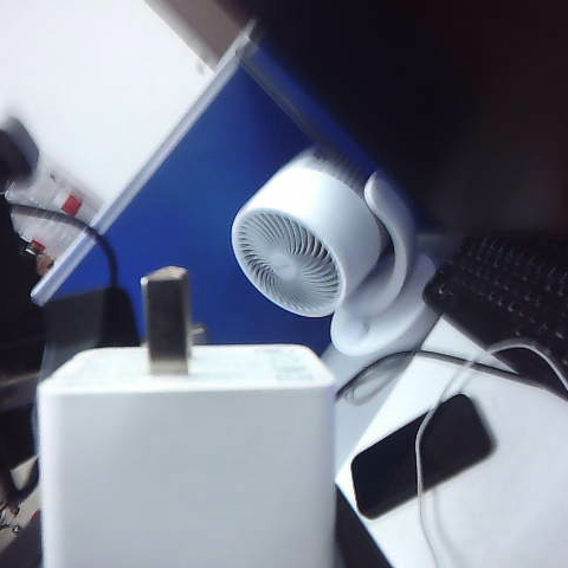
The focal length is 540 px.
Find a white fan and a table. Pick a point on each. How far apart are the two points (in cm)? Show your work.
White fan: pixel (310, 249), depth ≈ 67.5 cm
Table: pixel (529, 510), depth ≈ 44.9 cm
Offset across the image ≈ 27.9 cm
Depth offset = 67.5 - 44.9 = 22.6 cm
Straight-line distance = sqrt(offset across the image^2 + depth offset^2) = sqrt(27.9^2 + 22.6^2) = 35.9 cm
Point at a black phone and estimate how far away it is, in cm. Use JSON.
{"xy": [446, 446], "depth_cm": 53.3}
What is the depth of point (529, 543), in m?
0.431
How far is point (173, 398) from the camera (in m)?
0.077
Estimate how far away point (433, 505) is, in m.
0.509
